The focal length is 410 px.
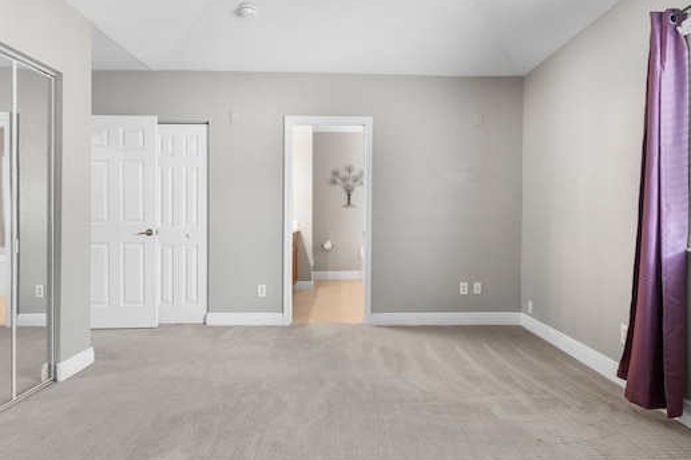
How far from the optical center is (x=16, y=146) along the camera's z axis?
8.29 feet

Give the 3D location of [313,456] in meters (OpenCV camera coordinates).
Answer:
(-0.15, 1.08, 2.03)

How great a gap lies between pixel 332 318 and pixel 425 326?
103cm

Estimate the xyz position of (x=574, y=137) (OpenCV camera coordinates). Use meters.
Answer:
(1.90, -0.78, 3.40)

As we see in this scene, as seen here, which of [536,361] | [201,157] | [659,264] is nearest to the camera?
[659,264]

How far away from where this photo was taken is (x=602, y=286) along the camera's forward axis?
307cm

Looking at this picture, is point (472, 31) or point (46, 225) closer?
point (46, 225)

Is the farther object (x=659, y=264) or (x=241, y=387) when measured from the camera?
(x=241, y=387)

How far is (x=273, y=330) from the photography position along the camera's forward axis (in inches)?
164

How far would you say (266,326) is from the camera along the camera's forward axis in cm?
430

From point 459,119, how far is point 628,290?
7.61 feet

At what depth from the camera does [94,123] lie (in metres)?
4.07

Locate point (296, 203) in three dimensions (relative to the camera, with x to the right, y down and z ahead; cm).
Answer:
(-80, -43, 667)

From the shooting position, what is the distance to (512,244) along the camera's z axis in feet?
14.4

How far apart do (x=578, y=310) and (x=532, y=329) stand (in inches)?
32.8

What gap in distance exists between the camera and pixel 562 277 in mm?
3621

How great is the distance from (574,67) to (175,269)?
417cm

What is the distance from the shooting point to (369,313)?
4.37m

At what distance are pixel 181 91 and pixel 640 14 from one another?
3.94 m

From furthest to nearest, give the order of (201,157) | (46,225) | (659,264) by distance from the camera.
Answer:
(201,157), (46,225), (659,264)

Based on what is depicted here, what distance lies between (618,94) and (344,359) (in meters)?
2.81

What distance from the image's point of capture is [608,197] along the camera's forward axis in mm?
2970
